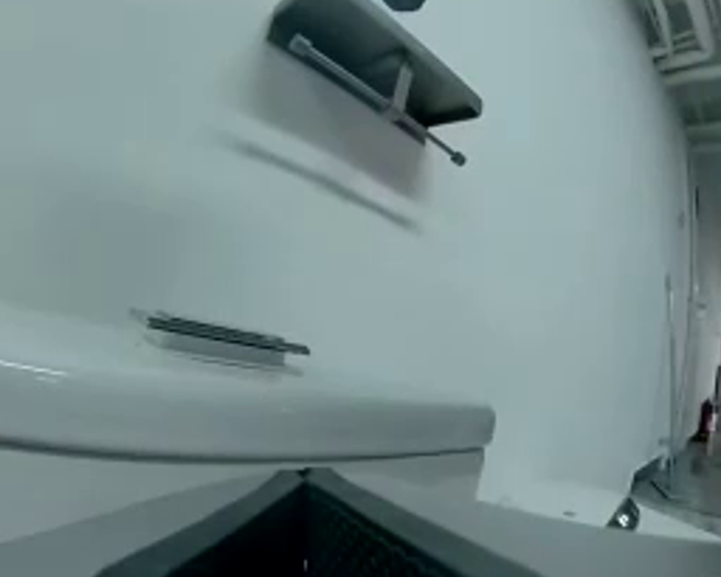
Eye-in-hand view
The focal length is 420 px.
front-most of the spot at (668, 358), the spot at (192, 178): the spot at (192, 178)
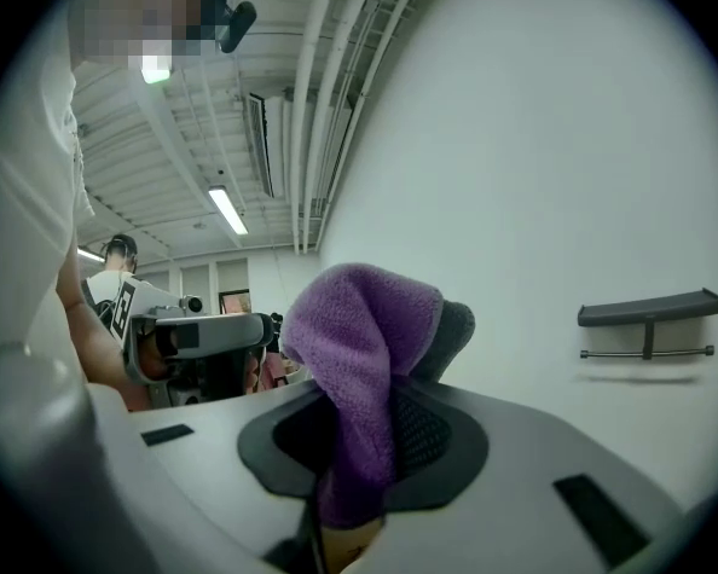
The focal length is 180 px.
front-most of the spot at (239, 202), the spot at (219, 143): the spot at (219, 143)
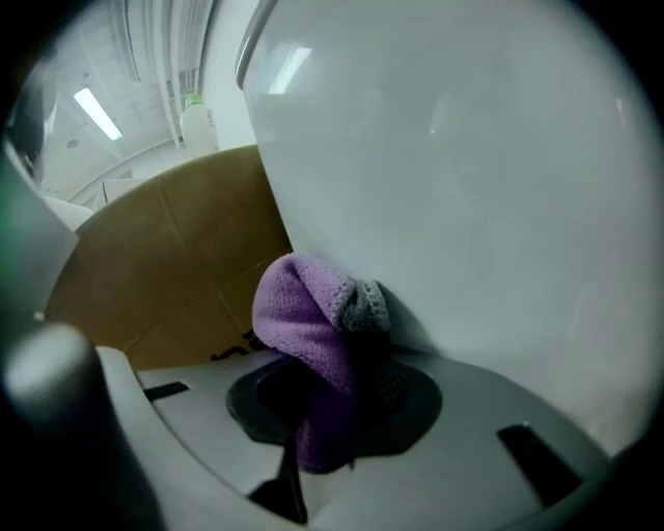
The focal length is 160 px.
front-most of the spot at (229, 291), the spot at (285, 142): the spot at (285, 142)
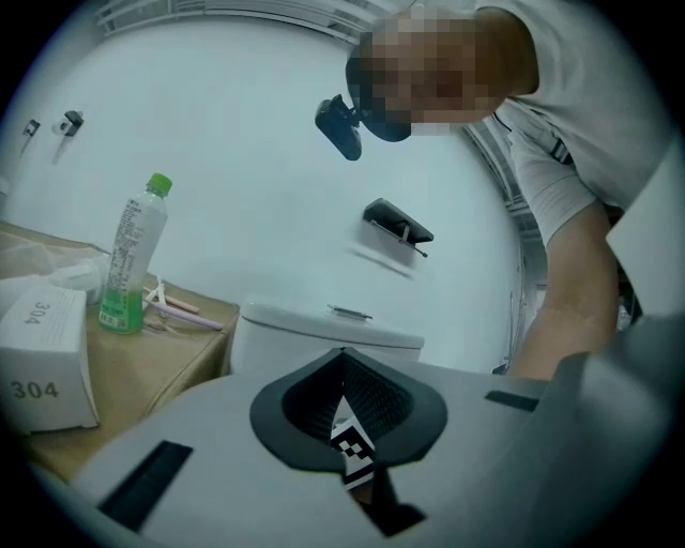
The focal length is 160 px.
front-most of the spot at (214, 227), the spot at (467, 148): the spot at (214, 227)
